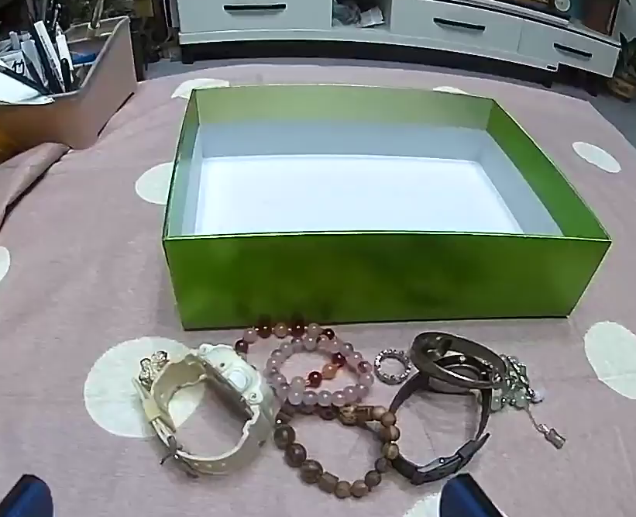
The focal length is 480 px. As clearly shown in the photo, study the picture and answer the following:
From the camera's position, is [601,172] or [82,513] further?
[601,172]

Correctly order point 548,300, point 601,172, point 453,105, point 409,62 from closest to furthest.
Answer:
point 548,300
point 453,105
point 601,172
point 409,62

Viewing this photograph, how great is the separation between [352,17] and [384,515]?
195.3cm

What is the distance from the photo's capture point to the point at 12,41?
463mm

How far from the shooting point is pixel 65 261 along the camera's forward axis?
32.0 cm

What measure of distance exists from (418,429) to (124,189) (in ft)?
1.010

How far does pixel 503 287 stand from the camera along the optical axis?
0.284 metres

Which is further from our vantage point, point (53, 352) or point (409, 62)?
point (409, 62)

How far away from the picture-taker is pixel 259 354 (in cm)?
27.3

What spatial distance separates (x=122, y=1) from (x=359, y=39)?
0.967m

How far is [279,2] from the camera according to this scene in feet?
5.476

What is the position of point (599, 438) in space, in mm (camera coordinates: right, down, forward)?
(181, 100, 245)

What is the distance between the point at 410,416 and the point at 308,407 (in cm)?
5.8

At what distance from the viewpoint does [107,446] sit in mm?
219

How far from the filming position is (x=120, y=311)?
0.288 m

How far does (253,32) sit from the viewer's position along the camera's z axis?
5.718 feet

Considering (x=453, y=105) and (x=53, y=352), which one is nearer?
(x=53, y=352)

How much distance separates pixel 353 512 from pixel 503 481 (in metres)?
0.085

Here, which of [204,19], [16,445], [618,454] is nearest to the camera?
[16,445]

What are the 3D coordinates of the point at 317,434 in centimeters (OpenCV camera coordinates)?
(0.1, 9.1, 23.8)

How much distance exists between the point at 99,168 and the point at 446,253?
0.328 meters

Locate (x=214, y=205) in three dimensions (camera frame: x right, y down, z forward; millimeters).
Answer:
(-81, -44, 373)

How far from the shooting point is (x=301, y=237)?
241 mm
